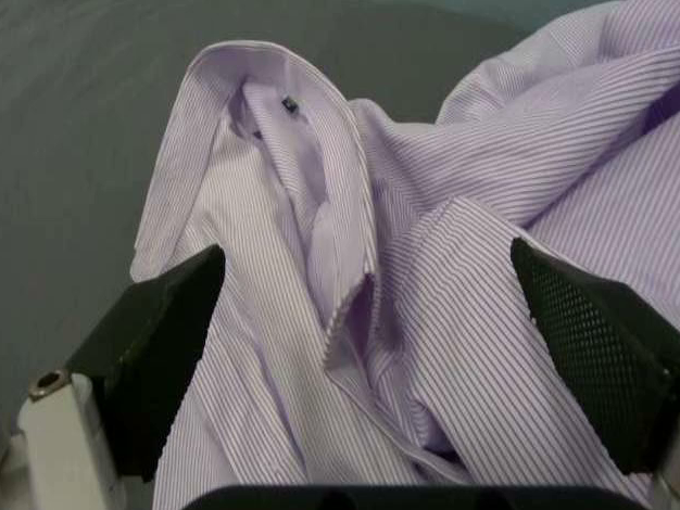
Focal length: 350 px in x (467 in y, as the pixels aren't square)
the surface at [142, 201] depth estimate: 33.8 cm
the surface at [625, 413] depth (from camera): 7.7 cm
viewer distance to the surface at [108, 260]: 31.2 cm
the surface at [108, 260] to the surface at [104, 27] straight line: 38.9 cm
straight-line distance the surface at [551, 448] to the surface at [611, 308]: 5.7 cm
